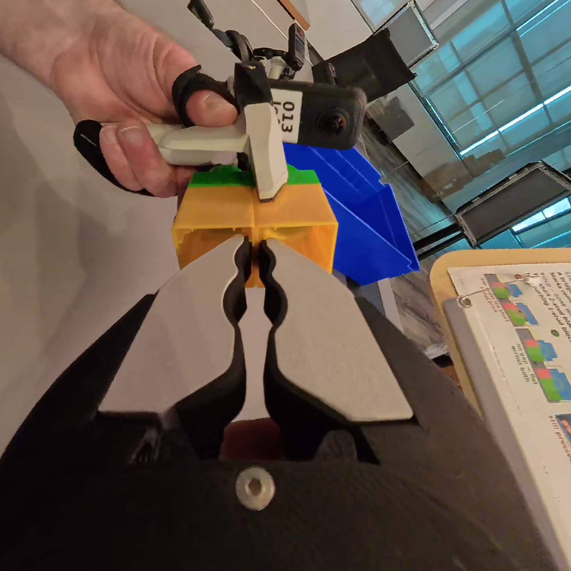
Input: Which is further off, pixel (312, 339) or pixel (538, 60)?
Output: pixel (538, 60)
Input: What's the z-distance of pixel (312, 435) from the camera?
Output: 7.5 centimeters
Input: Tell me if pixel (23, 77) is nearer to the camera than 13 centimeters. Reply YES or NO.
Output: NO
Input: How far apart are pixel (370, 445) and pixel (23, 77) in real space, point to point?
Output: 37.8 centimeters
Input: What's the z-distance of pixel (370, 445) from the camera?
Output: 6.5 centimeters
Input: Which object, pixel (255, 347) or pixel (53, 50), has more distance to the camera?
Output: pixel (255, 347)
